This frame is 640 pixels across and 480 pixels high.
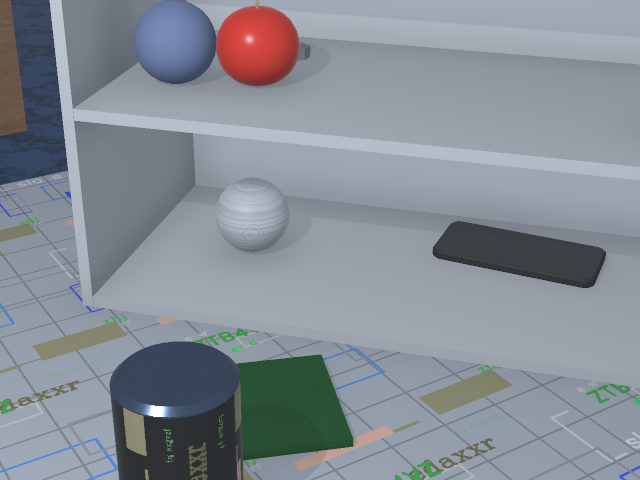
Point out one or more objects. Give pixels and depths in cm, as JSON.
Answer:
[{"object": "phone", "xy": [521, 254], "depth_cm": 92.6}]

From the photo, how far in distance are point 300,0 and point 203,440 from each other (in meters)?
0.511

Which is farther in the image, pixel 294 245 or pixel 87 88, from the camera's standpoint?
pixel 294 245

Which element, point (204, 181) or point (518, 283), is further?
point (204, 181)

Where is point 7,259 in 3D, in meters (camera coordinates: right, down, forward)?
(-0.285, 0.018, 0.948)

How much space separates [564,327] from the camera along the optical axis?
83.2 cm

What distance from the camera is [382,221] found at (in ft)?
3.292

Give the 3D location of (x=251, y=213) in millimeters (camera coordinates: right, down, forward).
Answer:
(-60, -23, 904)

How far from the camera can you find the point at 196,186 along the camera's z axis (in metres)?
1.074

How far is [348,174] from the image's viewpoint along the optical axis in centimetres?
102.7

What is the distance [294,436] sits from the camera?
0.709 metres

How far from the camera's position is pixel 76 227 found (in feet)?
2.764

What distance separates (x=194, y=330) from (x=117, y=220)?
0.426ft

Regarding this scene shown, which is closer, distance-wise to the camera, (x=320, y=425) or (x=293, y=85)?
(x=320, y=425)

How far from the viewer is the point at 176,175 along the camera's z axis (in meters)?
1.021

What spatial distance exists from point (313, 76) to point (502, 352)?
0.905 ft

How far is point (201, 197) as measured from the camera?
1050 millimetres

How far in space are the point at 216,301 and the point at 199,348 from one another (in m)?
0.249
